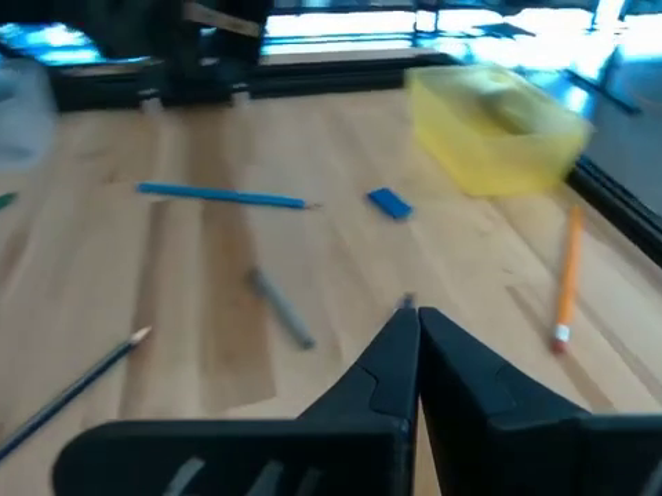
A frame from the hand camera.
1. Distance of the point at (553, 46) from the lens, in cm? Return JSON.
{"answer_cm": 348.0}
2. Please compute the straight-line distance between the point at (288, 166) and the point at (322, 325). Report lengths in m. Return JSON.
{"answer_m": 0.222}
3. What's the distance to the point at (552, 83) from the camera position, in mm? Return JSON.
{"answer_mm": 3126}
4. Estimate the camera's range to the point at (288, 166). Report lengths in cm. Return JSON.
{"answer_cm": 47.9}
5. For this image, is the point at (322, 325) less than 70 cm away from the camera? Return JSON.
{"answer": true}
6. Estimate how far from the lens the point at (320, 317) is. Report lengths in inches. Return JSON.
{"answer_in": 12.5}
